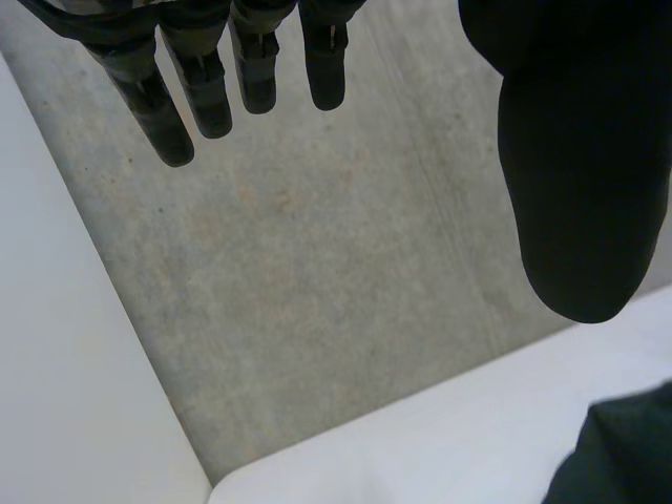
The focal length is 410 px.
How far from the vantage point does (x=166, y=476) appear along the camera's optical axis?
607 millimetres

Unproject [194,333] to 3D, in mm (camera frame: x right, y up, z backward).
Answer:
(-244, -134, -705)

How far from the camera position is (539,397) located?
601 mm

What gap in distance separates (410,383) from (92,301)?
53.6cm

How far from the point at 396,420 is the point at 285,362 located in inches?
8.33

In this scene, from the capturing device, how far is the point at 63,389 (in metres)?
0.481

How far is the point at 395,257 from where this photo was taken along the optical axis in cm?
71.5

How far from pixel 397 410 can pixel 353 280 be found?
0.236m

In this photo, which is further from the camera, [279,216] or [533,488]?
[279,216]

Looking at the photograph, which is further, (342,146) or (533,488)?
(342,146)

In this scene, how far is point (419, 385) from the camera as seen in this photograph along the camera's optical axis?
74.0cm

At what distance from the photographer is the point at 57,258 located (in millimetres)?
566

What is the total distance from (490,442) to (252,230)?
0.478m

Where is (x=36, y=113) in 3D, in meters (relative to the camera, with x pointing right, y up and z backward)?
(-0.474, 0.223, -0.644)

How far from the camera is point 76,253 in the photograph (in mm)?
613

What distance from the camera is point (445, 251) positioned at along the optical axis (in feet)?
2.362

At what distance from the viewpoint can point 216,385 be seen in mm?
718

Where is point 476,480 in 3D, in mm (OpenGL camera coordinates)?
(170, -276, -501)

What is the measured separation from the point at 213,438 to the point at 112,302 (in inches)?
11.58

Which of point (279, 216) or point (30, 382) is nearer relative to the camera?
point (30, 382)

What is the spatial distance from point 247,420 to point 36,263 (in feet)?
1.367
